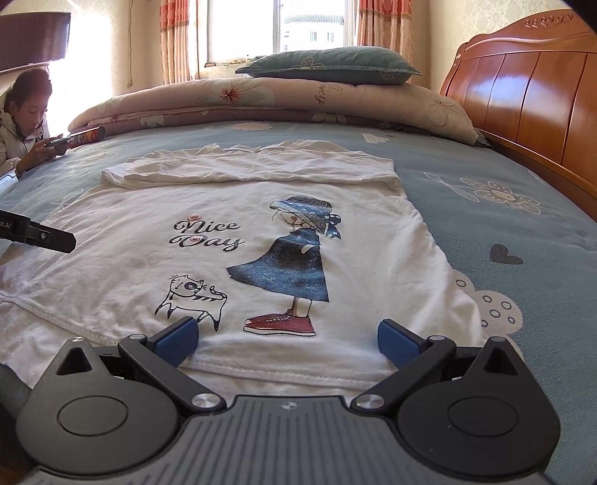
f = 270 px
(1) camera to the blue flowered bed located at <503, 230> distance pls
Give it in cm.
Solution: About 25.0 centimeters
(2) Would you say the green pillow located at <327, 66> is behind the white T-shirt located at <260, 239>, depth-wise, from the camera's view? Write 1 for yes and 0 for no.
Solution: 1
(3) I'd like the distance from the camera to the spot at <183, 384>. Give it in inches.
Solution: About 2.4 inches
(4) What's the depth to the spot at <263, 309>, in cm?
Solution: About 16.3 centimeters
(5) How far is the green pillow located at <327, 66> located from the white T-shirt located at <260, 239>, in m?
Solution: About 0.953 meters
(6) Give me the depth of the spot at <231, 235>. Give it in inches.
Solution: About 9.3 inches
